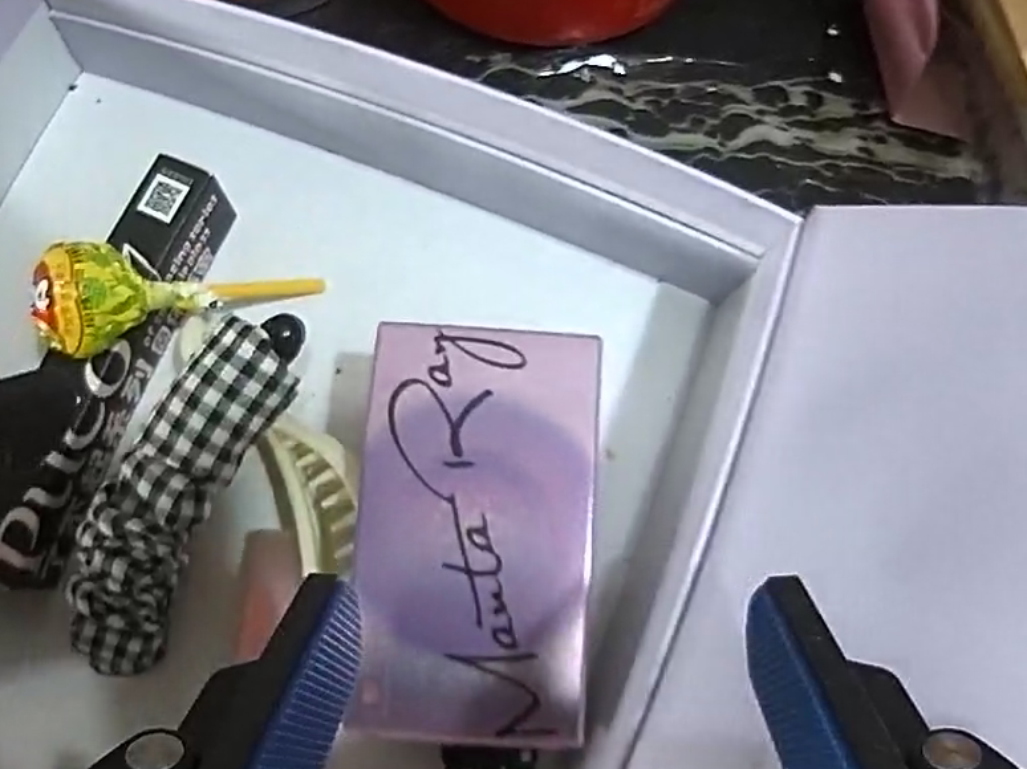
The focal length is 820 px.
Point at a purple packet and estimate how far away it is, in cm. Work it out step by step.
Pixel: (484, 532)
Opposite edges: (462, 745), (484, 326)
Size in pixels = sqrt((484 - 462)^2 + (745 - 326)^2) = 420 px
True size ≈ 8.9 cm
Distance = focal length * true size / size in pixels = 820 * 8.9 / 420 = 17.4 cm
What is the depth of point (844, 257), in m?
0.161
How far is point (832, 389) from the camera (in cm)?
15.0
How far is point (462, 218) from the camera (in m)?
0.222
